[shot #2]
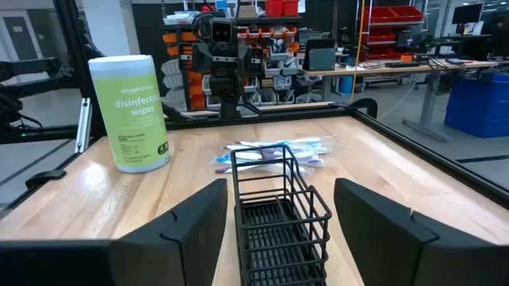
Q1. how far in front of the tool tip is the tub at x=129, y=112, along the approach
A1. 35.4 centimeters

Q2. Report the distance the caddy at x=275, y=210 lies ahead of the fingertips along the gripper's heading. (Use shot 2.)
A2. 22.0 centimeters

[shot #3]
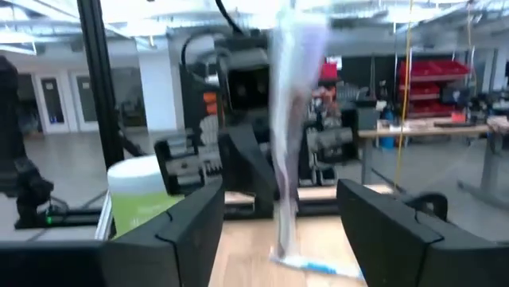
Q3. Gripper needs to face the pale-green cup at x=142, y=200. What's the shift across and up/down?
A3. Left 17.0 centimeters, down 14.5 centimeters

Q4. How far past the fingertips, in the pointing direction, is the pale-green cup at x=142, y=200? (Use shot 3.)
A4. 21.5 centimeters

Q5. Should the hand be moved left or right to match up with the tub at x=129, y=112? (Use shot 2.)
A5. Left

